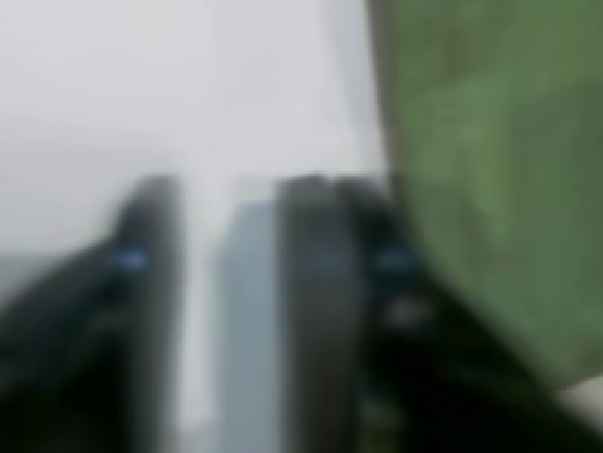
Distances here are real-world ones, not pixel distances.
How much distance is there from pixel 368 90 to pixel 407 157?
0.01 meters

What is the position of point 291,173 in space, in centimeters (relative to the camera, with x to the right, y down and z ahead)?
(-0.2, -0.8, 12.6)

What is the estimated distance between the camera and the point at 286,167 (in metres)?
0.13

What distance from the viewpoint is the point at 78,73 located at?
0.409 ft

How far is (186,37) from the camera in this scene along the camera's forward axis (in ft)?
0.41

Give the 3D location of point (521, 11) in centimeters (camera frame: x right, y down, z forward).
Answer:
(3.3, -3.2, 12.5)

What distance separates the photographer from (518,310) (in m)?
0.13

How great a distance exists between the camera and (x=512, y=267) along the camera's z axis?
5.04 inches

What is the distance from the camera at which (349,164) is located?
12.6 cm

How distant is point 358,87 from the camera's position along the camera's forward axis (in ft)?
0.41

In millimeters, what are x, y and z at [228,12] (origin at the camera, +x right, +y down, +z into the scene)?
(-11, -32, 124)

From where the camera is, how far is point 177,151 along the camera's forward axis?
0.412 feet

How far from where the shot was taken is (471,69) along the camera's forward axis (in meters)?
0.12

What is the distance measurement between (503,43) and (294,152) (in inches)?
1.39
